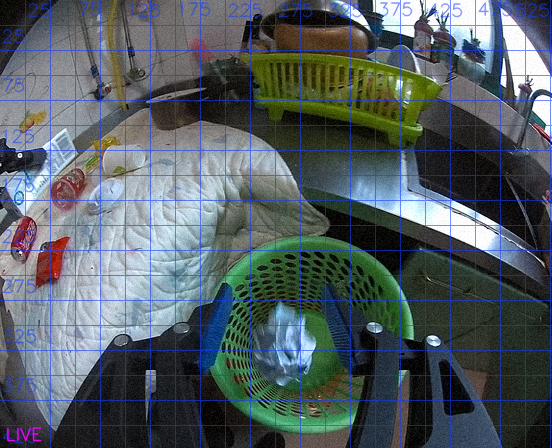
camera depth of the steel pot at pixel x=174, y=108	44.3 centimeters
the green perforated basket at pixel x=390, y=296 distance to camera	25.9 centimeters
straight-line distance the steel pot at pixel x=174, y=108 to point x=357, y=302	61.7 centimeters
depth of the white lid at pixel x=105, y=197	29.5 centimeters
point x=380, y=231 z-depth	31.9 centimeters
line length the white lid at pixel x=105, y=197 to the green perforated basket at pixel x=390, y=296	50.3 centimeters
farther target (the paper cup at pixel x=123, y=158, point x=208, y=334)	the paper cup at pixel x=123, y=158
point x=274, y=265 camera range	32.6 centimeters
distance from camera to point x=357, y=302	33.8 centimeters
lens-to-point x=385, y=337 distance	6.6 centimeters
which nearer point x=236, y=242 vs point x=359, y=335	point x=359, y=335
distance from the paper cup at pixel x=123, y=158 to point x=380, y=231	50.2 centimeters
